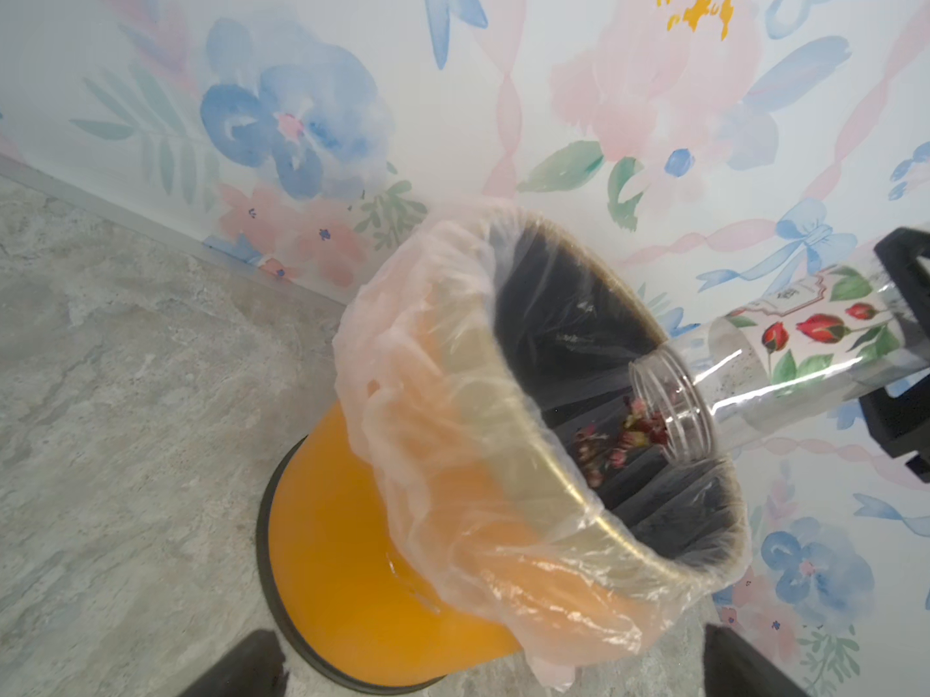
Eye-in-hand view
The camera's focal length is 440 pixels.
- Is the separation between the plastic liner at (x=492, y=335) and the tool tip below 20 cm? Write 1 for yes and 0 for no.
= 1
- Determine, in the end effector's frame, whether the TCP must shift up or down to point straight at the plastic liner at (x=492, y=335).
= up
